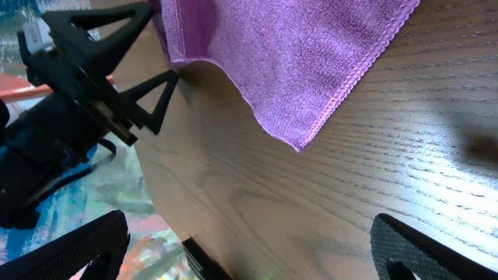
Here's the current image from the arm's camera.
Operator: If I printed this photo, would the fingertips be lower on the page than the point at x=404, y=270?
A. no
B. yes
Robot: A
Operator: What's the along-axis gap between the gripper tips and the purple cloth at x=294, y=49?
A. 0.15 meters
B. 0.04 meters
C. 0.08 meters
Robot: C
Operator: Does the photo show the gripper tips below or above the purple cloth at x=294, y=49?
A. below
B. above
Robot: A
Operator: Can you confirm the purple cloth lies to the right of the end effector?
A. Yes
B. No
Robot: A
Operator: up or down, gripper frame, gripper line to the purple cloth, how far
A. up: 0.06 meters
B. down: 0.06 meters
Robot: A
